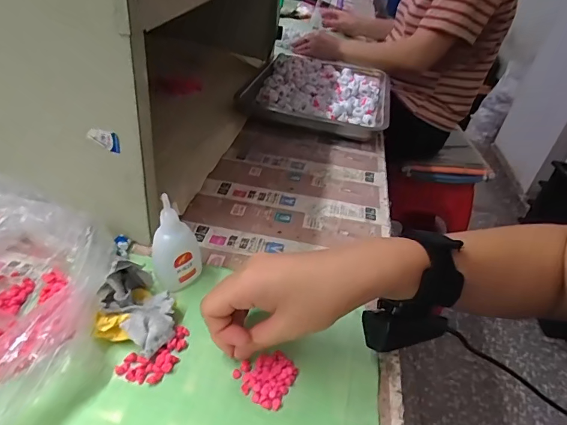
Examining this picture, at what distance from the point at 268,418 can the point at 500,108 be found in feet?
5.27

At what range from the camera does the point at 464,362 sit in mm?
1136

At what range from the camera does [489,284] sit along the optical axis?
1.073 ft

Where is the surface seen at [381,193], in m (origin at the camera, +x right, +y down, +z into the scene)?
(0.132, -0.026, 0.552)

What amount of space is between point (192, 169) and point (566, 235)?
41.1 cm

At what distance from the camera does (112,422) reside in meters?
0.28

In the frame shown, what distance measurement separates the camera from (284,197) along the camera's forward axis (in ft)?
1.73

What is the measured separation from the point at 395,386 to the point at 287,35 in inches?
34.05

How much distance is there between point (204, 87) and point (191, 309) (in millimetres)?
510

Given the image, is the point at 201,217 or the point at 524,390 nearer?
the point at 201,217

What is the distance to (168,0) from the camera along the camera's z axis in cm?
87.9

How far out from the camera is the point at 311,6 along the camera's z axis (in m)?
1.18

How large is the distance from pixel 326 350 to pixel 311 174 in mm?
284

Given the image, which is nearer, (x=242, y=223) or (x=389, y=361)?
(x=389, y=361)

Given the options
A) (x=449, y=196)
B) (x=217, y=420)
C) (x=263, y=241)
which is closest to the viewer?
(x=217, y=420)

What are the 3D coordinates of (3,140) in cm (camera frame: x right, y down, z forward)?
(-27.2, -7.0, 39.9)

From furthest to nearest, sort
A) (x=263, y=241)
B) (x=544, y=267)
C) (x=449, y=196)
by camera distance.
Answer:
(x=449, y=196) → (x=263, y=241) → (x=544, y=267)

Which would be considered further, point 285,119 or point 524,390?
point 524,390

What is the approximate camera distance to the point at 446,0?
68.5 centimetres

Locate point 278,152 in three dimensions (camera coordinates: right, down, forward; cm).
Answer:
(-0.8, -9.0, 61.4)

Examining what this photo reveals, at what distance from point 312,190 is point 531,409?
95.8 centimetres

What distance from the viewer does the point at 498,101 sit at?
1.54 meters

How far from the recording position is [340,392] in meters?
0.32
